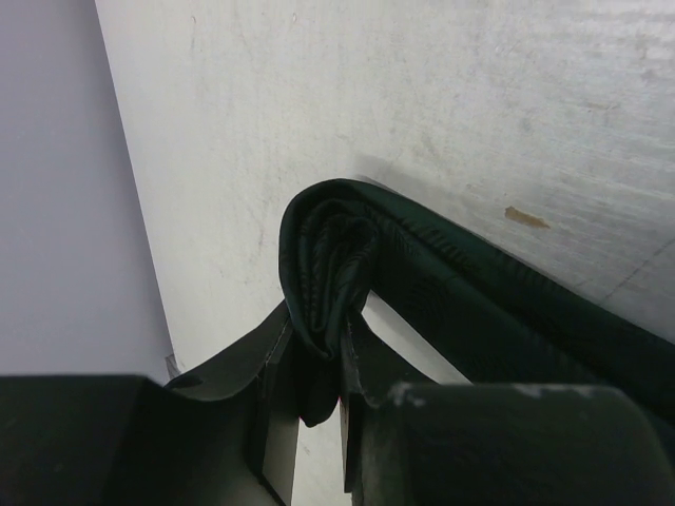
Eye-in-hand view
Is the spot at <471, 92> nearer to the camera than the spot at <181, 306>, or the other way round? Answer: spot at <471, 92>
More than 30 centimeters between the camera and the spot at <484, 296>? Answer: No
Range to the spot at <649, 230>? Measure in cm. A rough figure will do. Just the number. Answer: 9
